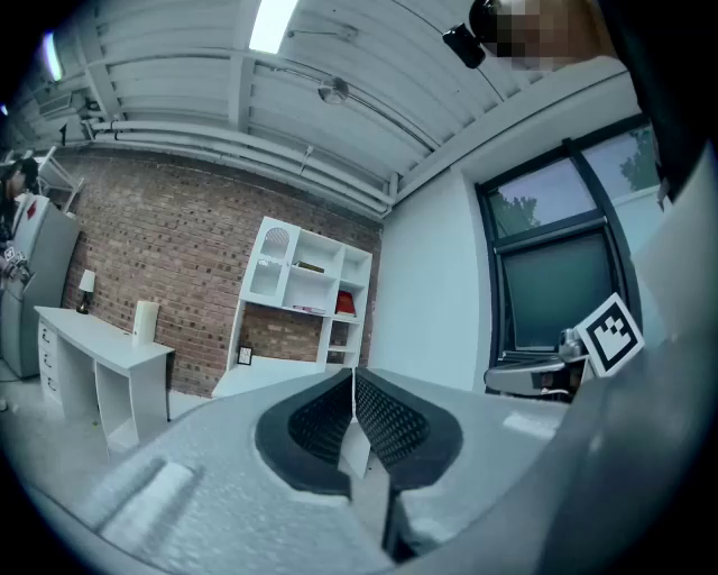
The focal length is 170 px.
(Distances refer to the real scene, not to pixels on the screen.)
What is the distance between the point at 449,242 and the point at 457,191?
0.461 m

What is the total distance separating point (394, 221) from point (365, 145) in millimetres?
913

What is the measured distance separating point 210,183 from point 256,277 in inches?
46.72

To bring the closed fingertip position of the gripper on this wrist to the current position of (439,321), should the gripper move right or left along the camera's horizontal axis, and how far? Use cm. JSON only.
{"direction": "right", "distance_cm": 59.0}

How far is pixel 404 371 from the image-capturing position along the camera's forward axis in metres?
1.300

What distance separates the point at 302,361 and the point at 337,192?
5.687 ft

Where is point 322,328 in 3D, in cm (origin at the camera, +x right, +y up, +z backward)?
(-30.5, -40.4, -147.7)

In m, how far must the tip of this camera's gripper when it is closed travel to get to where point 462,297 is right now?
1.144

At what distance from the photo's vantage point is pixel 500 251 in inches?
40.89

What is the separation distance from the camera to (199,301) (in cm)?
110.0

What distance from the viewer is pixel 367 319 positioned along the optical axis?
72.77 inches

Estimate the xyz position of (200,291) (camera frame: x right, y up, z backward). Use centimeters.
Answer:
(-129.7, -6.6, -111.4)

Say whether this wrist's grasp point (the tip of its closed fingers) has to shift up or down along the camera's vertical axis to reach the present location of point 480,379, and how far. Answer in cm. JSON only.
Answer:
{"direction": "down", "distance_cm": 54.3}

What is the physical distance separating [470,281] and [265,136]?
7.584 feet

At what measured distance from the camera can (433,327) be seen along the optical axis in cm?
117.1

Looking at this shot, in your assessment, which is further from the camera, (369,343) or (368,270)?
(369,343)

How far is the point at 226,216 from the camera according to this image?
1.280m

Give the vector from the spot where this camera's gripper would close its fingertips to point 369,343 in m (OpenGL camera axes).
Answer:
(0.138, -0.609, -1.708)

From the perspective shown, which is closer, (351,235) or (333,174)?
(333,174)

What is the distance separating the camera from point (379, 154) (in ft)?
4.985

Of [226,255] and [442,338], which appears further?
[226,255]

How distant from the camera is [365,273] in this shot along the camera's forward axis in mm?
1586

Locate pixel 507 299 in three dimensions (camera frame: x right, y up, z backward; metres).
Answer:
(1.082, -0.113, -0.975)

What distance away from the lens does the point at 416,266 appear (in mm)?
1477

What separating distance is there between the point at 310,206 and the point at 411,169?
119.6 centimetres
